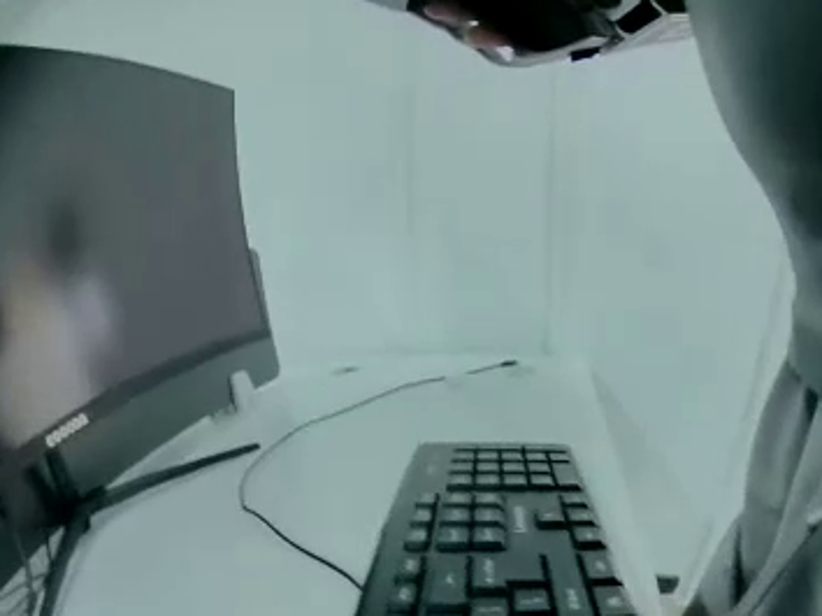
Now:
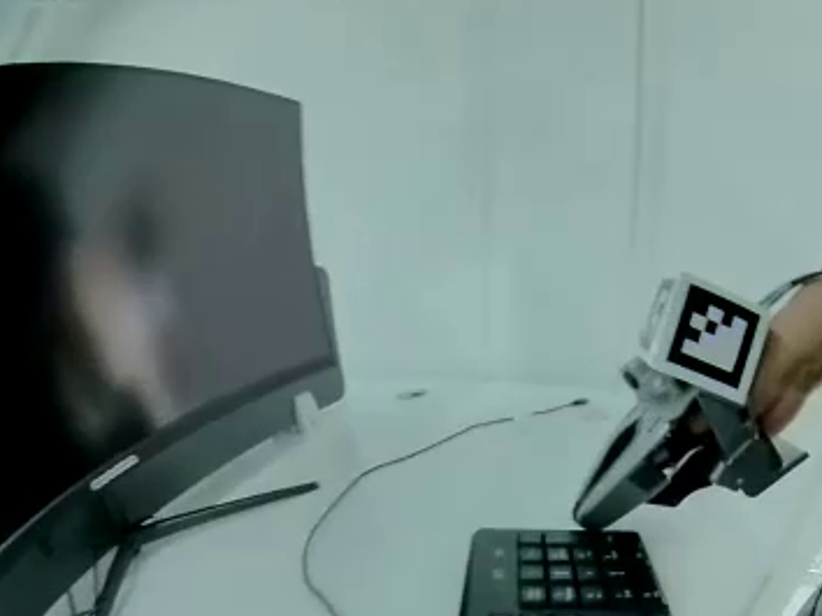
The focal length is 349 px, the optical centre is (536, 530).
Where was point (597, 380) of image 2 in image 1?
[523, 343]
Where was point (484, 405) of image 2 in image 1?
[414, 371]
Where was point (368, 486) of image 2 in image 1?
[305, 440]
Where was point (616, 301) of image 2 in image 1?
[536, 268]
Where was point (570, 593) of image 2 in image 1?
[491, 482]
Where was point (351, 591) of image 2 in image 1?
[291, 515]
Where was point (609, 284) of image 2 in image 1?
[528, 253]
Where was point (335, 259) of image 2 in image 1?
[263, 247]
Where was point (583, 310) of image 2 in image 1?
[506, 279]
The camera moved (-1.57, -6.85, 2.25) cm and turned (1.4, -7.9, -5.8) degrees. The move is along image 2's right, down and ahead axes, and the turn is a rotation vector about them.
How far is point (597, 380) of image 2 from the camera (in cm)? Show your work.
Same point in image 1: (523, 343)
Lens distortion: too large to triangulate
Depth ≈ 68.4 cm
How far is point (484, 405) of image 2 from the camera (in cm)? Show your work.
Same point in image 1: (414, 371)
Lens distortion: too large to triangulate
Depth ≈ 57.8 cm
